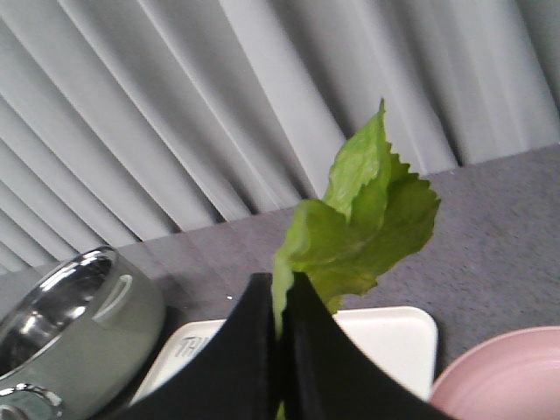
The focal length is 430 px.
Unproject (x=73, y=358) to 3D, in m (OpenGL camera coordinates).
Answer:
(-0.252, -0.199, -0.537)

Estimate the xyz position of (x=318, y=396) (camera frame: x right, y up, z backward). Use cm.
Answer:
(0.6, -2.9, -6.3)

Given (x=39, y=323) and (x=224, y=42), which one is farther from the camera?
(x=39, y=323)

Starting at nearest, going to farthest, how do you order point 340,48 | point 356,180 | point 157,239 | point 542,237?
point 356,180
point 542,237
point 340,48
point 157,239

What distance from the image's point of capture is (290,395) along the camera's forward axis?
0.275 feet

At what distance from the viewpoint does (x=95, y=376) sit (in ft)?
1.814

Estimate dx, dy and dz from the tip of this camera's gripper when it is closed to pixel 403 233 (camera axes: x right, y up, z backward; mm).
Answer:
(34, 20, 0)

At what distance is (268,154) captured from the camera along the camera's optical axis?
27.99 inches

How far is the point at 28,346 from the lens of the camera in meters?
0.670

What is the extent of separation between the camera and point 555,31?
0.478 m

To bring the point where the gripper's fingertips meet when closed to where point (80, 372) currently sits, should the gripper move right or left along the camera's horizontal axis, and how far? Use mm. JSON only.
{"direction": "left", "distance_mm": 248}

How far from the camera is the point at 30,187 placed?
1.041 metres

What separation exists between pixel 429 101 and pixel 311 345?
21.29 inches

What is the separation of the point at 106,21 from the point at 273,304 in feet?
2.231

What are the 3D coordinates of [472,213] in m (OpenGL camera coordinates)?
(0.238, -0.021, -0.539)

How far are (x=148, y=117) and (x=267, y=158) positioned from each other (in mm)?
219

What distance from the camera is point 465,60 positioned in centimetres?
53.4

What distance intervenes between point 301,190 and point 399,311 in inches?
13.15

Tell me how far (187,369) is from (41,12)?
2.596 feet

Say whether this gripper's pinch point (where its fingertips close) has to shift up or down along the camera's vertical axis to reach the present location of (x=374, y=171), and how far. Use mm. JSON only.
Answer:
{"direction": "up", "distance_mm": 37}

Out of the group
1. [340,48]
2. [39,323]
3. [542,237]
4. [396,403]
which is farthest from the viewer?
[39,323]

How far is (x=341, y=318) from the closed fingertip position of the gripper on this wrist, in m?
0.399

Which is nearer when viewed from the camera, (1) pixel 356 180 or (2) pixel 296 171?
(1) pixel 356 180

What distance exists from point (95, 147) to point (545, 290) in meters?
0.794

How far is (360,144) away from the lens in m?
0.121

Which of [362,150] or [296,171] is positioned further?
[296,171]

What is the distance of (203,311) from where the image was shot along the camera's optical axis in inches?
26.11
